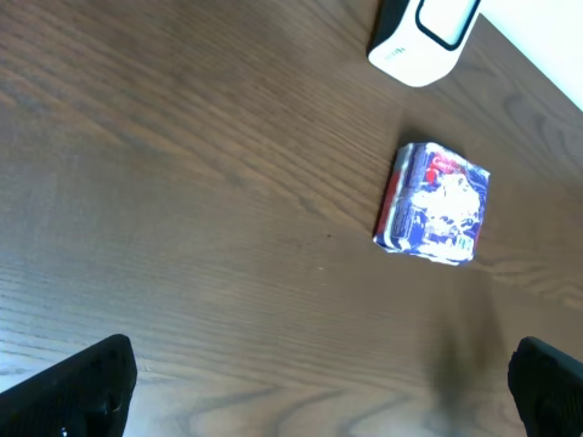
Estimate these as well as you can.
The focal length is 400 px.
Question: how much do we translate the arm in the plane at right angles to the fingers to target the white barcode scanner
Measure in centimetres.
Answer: right 10.5 cm, up 7.3 cm

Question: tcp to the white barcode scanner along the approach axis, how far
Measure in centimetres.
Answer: 37.5 cm

